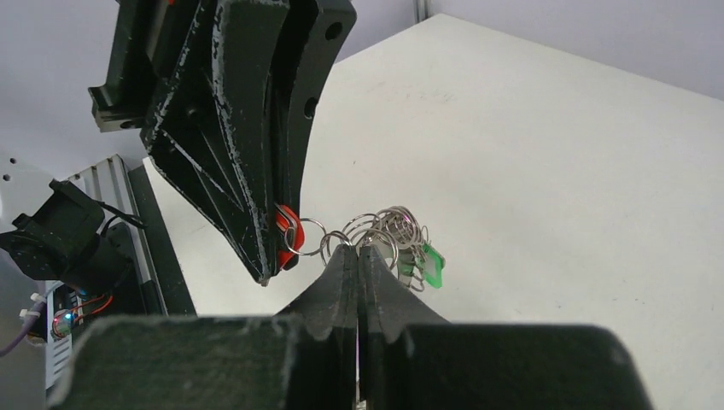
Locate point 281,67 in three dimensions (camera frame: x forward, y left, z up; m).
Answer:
(0.136, 0.030, 0.052)

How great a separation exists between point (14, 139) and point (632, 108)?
0.95 m

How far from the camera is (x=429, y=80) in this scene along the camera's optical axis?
2.140ft

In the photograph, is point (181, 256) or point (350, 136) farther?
point (350, 136)

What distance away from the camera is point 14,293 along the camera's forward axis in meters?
0.49

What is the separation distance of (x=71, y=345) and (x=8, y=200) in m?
0.18

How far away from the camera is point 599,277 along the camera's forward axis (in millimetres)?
359

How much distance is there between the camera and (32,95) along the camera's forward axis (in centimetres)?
57.5

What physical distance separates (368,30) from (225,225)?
76.0cm

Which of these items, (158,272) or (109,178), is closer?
(158,272)

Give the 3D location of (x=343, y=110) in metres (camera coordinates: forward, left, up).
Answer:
(0.638, 0.033, 0.169)

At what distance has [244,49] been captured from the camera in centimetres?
11.5

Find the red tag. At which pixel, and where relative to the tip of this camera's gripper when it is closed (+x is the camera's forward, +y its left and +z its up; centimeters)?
(287,235), offset (1.6, 3.2, 0.6)

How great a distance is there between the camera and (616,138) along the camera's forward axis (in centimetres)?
47.8

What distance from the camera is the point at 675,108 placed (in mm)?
495

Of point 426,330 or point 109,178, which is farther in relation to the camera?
point 109,178

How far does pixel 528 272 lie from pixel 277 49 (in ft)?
1.11

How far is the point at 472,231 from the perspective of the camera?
423mm

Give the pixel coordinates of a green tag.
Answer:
[429, 263]
